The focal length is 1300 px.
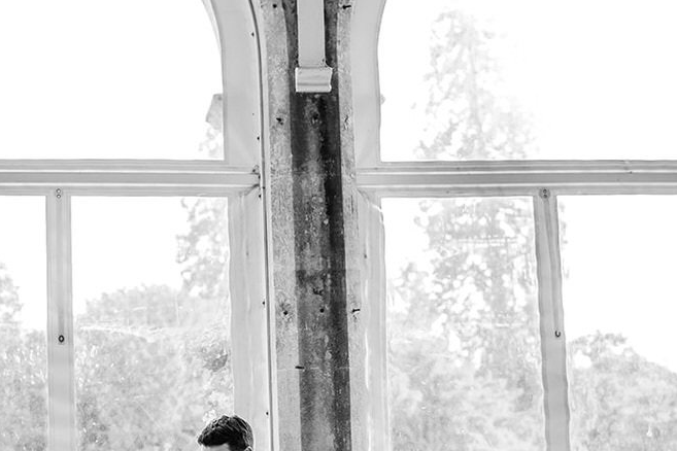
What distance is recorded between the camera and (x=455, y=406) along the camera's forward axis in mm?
7140

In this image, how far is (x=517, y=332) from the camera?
7288 mm

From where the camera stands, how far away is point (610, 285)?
294 inches

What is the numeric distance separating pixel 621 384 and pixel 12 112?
146 inches

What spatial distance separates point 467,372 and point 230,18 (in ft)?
7.75

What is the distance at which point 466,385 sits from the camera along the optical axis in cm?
718

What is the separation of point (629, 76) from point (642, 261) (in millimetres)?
1127

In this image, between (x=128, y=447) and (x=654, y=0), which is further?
(x=654, y=0)

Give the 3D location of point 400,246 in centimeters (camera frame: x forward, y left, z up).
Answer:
(728, -34, -12)

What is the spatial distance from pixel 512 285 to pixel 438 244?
0.47 metres

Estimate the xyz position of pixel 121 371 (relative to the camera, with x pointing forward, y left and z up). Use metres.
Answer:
(6.88, 1.16, -0.78)

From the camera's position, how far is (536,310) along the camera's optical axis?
7.34 meters

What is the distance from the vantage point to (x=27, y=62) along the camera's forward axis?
23.6 ft

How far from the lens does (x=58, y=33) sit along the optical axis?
7256 millimetres

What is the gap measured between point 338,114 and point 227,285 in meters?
1.11

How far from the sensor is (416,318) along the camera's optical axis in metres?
7.20

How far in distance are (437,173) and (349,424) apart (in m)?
1.55

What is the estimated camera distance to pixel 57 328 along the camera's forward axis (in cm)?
683

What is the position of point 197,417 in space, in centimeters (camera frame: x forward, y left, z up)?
(691, 76, -103)
